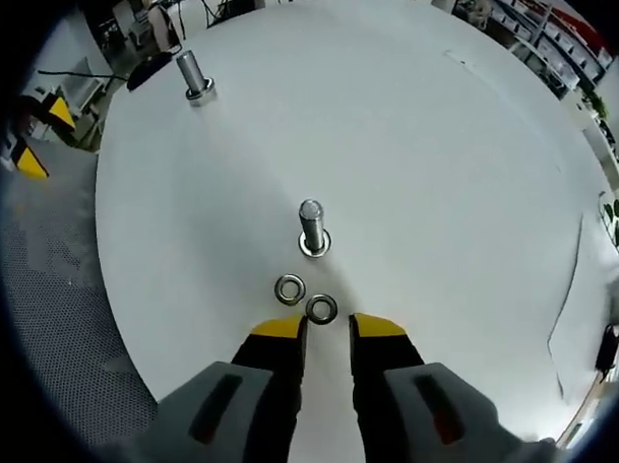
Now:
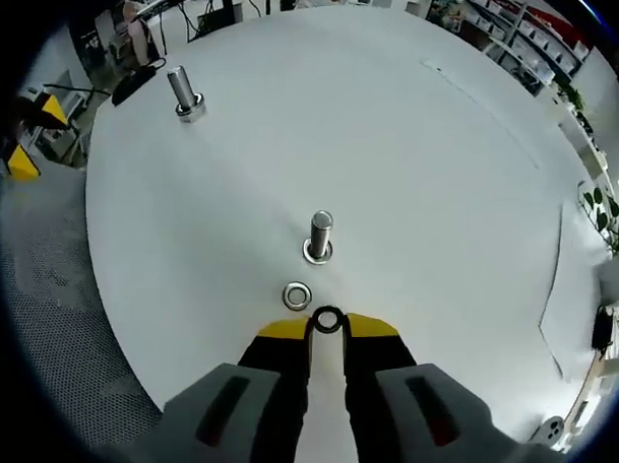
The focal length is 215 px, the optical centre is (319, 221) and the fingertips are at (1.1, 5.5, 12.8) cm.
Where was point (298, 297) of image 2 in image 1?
[291, 291]
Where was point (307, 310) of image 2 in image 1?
[300, 304]
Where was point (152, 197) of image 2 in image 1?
[159, 181]
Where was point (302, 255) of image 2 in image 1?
[298, 247]
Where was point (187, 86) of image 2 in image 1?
[196, 71]
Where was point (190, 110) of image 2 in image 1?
[200, 94]
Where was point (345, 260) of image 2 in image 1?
[346, 254]
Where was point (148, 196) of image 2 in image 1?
[155, 180]
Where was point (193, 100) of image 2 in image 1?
[203, 84]
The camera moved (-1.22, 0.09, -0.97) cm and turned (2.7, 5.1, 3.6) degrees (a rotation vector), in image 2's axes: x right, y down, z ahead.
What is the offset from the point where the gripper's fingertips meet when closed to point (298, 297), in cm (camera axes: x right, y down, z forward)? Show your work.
Same point in image 1: (291, 291)
Lens distortion: small
Without the rotation = (291, 291) rotated by (-2.7, -5.1, -3.6) degrees = (276, 306)
Parallax in x = 276 - 298 = -22 px
Pixels from centre = 276 - 319 = -43 px
Depth = (focal length * move right - pixels from centre * move ahead) / parallax = (215 * (-1.22) - (-43) * (-0.97)) / (-22) = (-262.3 - 41.71) / (-22) = -304.01 / (-22) = 13.8 cm
Right of the camera ≈ -1.4 cm
Down from the camera ≈ 5.1 cm
Offset = (right, down, depth) - fingertips = (-1.4, 5.1, 13.8) - (1.1, 5.5, 12.8) = (-2.5, -0.4, 1.0) cm
Between the fingers? maybe
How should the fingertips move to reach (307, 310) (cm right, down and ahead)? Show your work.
Same point in image 1: (300, 304)
Lens distortion: small
Without the rotation = (300, 304) rotated by (-2.7, -5.1, -3.6) degrees = (286, 319)
Parallax in x = 286 - 307 = -21 px
Pixels from centre = 286 - 319 = -33 px
Depth = (focal length * move right - pixels from centre * move ahead) / parallax = (215 * (-1.22) - (-33) * (-0.97)) / (-21) = (-262.3 - 32.01) / (-21) = -294.31 / (-21) = 14.0 cm
Right of the camera ≈ -0.8 cm
Down from the camera ≈ 6.1 cm
Offset = (right, down, depth) - fingertips = (-0.8, 6.1, 14.0) - (1.1, 5.5, 12.8) = (-1.9, 0.6, 1.2) cm
Between the fingers? maybe
